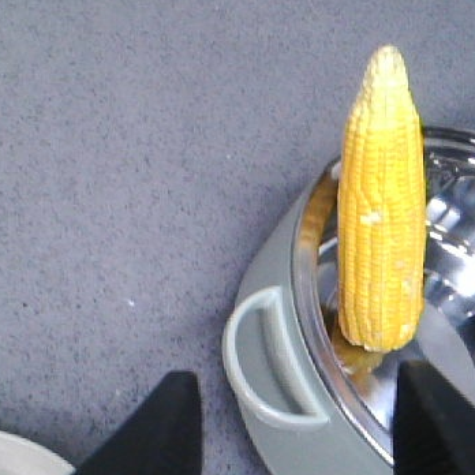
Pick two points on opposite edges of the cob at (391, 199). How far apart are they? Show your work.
Real size ≈ 4.6 cm
Edge pixels: (337, 199), (425, 199)
Size in pixels = 425 − 337 = 88 px
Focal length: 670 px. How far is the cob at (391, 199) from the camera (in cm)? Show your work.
Distance from the camera = focal length × real size ÷ size in pixels = 670 × 4.6 ÷ 88 = 35.0 cm
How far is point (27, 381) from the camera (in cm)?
40.1
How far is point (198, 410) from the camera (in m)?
0.11
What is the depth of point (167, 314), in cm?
45.3
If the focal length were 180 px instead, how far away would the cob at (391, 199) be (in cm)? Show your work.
Distance from the camera = focal length × real size ÷ size in pixels = 180 × 4.6 ÷ 88 = 9.4 cm
